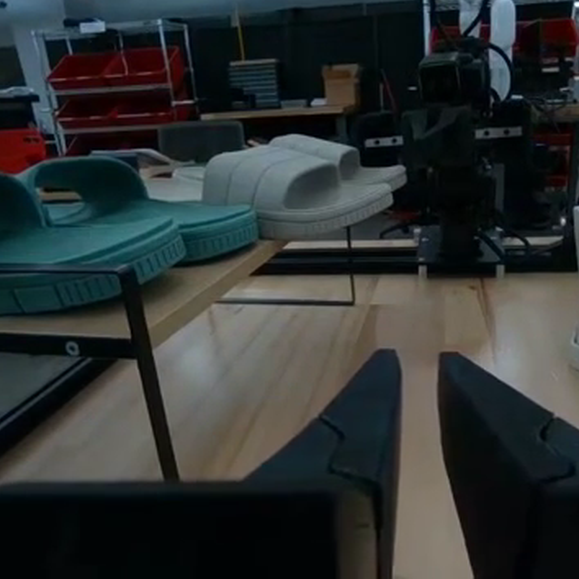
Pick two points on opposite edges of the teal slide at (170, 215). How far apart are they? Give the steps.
Physical span ≈ 16.8 cm
Opposite edges: (22, 174), (255, 239)
Apparent span = √((255 - 22)² + (239 - 174)²) = 242 px
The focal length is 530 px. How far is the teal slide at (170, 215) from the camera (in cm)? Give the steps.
Depth = focal length · physical span / apparent span = 530 · 16.8 / 242 = 36.8 cm
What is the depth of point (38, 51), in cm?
476.5
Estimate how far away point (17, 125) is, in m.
2.868
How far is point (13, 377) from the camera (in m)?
0.504
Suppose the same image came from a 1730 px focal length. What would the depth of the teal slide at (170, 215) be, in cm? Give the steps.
Depth = focal length · physical span / apparent span = 1730 · 16.8 / 242 = 120.1 cm
